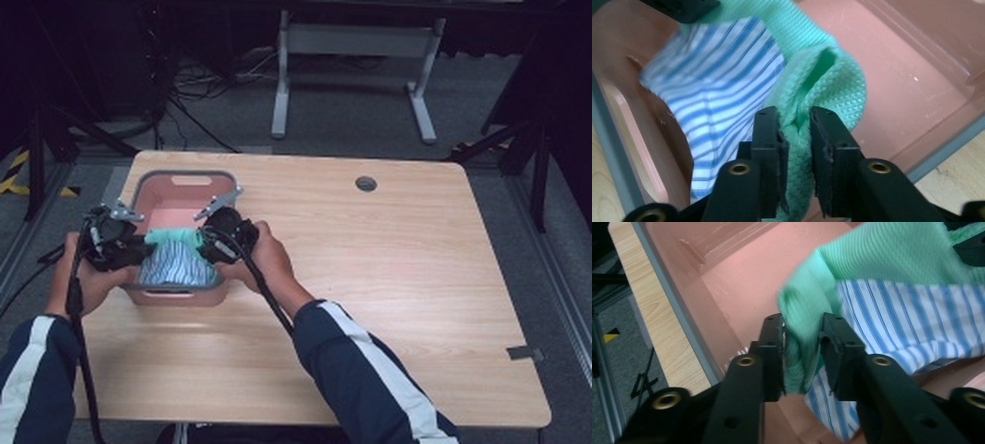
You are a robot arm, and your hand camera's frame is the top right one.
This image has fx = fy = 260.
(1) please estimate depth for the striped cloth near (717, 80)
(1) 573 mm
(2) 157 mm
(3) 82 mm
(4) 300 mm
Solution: (2) 157 mm
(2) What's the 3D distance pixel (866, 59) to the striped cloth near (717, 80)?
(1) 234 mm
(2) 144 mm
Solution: (2) 144 mm
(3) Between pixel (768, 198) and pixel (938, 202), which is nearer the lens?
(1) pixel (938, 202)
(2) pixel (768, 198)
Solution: (2) pixel (768, 198)
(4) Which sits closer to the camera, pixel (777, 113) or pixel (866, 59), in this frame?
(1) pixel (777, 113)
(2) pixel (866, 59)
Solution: (1) pixel (777, 113)
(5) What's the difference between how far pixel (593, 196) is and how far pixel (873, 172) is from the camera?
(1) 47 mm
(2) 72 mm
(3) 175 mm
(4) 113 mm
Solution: (4) 113 mm
